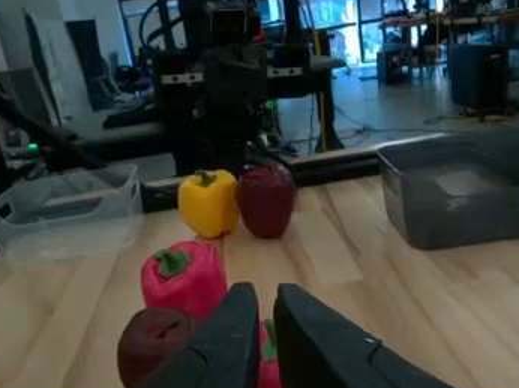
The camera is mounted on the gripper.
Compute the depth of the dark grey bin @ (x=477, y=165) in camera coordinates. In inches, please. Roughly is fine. 24 in, roughly.
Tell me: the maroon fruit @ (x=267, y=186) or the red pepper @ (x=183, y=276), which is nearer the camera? That would be the red pepper.
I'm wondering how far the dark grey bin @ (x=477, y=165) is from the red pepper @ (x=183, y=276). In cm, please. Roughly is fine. I'd say 44 cm.
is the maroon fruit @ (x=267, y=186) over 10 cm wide no
